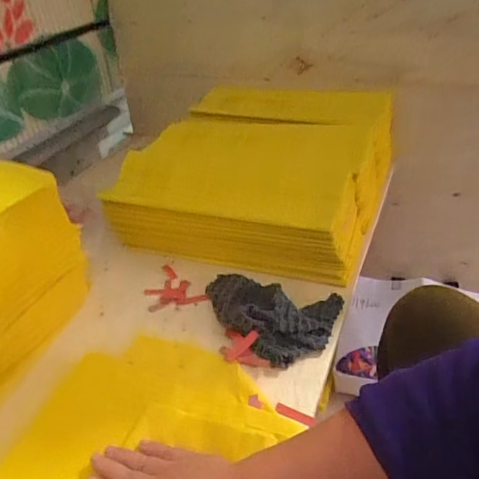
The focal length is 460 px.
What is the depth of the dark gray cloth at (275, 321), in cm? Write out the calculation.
Endpoints: (205, 289), (339, 315)
Physical size ≈ 17.6 cm
Apparent size = √((339 - 205)² + (315 - 289)²) = 136 px
Distance from the camera = focal length · physical size / apparent size = 460 · 17.6 / 136 = 59.5 cm
